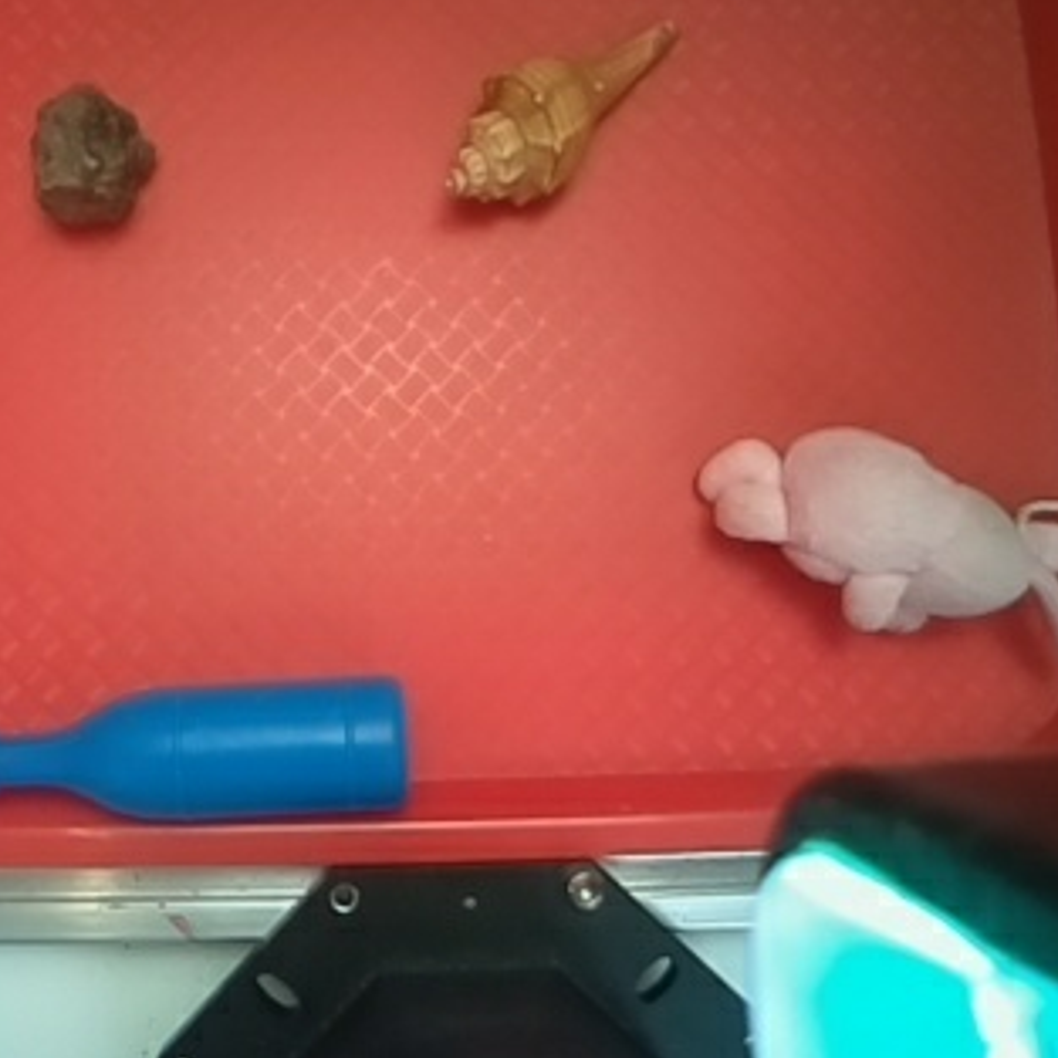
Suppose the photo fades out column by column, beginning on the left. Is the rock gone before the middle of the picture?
Yes
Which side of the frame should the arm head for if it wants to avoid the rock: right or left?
Right
